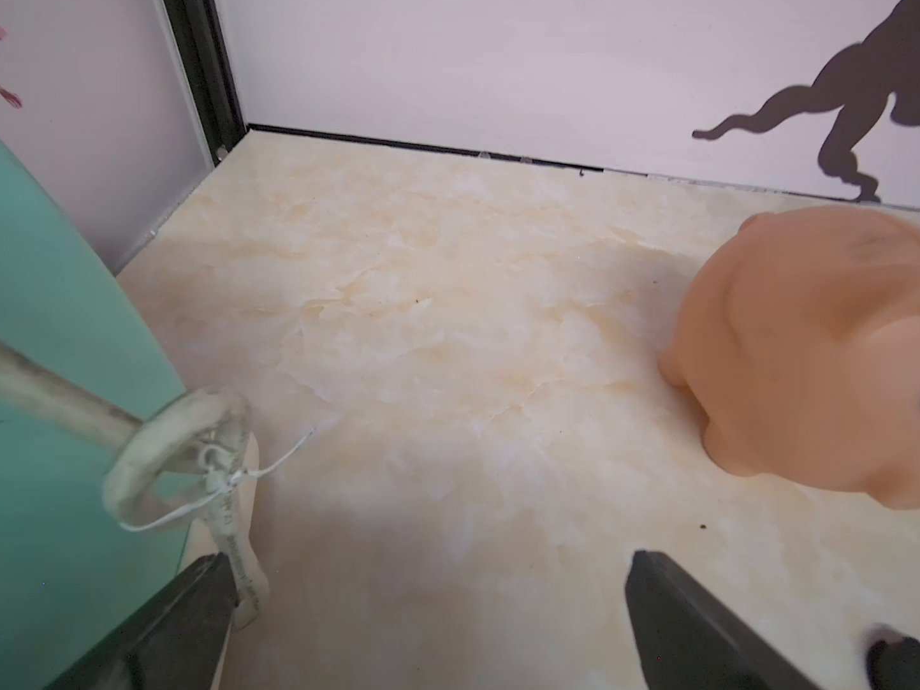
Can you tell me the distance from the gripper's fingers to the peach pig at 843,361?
The distance from the fingertips to the peach pig at 843,361 is 15.7 centimeters.
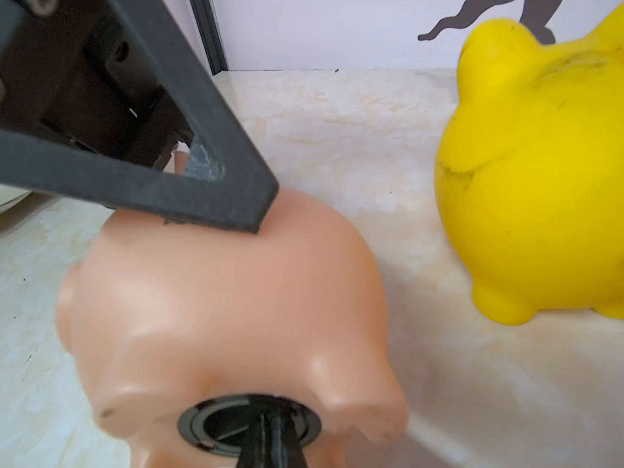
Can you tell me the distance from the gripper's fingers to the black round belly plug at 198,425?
The distance from the fingertips to the black round belly plug at 198,425 is 2.4 centimeters.
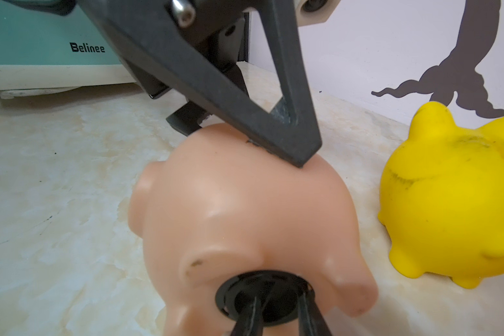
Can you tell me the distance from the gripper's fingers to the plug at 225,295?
The distance from the fingertips to the plug at 225,295 is 2.7 centimeters.
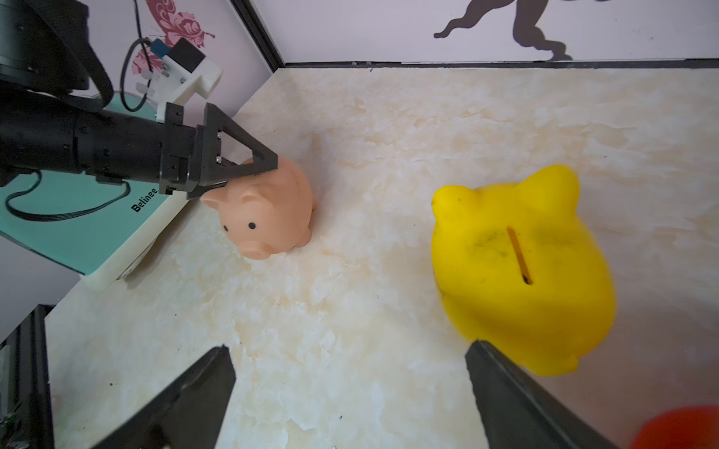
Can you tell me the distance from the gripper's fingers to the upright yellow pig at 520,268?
The distance from the fingertips to the upright yellow pig at 520,268 is 10.3 centimeters.
